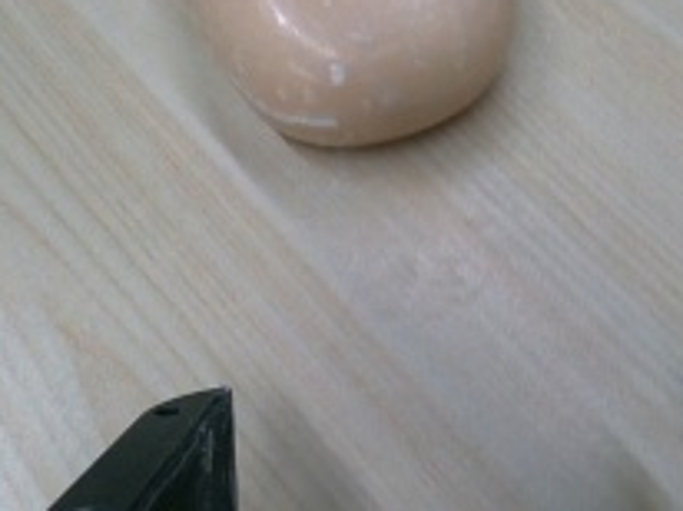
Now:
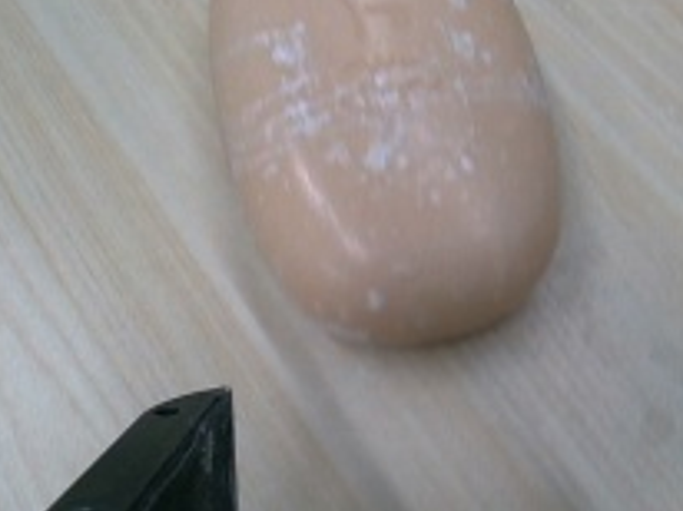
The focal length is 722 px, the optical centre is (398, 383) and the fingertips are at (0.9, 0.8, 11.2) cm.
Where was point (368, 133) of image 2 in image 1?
out of view
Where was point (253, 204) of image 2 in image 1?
[207, 6]
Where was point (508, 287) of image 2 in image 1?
[471, 53]
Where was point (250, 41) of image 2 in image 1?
out of view
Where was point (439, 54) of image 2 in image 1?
out of view
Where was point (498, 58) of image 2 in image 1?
out of view
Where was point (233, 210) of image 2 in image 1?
[194, 49]
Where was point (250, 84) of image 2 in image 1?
out of view
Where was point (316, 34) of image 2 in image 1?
out of view
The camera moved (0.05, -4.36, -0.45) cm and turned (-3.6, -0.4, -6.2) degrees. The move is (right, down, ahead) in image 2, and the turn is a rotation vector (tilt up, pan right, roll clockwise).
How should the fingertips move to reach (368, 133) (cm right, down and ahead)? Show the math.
Match in image 1: out of view, so can't triangulate
Depth by eye ≈ 11.4 cm
Right of the camera = (x - centre x) · depth / focal length = (368 - 398) · 11.4 / 722 = -0.5 cm
Down from the camera = (y - centre y) · depth / focal length = (133 - 383) · 11.4 / 722 = -3.9 cm
Offset = (right, down, depth) - fingertips = (-0.5, -3.9, 11.4) - (0.9, 0.8, 11.2) = (-1.4, -4.7, 0.2) cm
Would closing now pinch that exact spot? no
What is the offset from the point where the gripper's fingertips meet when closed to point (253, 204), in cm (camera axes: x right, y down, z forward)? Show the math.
Match in image 1: (207, 6)
Lens distortion: small
Without the rotation = (207, 6) rotated by (3.6, 0.4, 6.2) degrees = (251, -72)
Disparity in y = -72 - 204 = -276 px
Pixels from centre = -72 - 383 = -455 px
Depth = (focal length · move down - pixels from centre · move ahead) / disparity = (722 · (-4.36) - (-455) · (-0.45)) / (-276) = (-3147.92 - 204.75) / (-276) = -3352.67 / (-276) = 12.1 cm
Right of the camera = (x - centre x) · depth / focal length = (253 - 398) · 12.1 / 722 = -2.4 cm
Down from the camera = (y - centre y) · depth / focal length = (204 - 383) · 12.1 / 722 = -3.0 cm
Offset = (right, down, depth) - fingertips = (-2.4, -3.0, 12.1) - (0.9, 0.8, 11.2) = (-3.3, -3.8, 0.9) cm
Would closing now pinch that exact spot? no
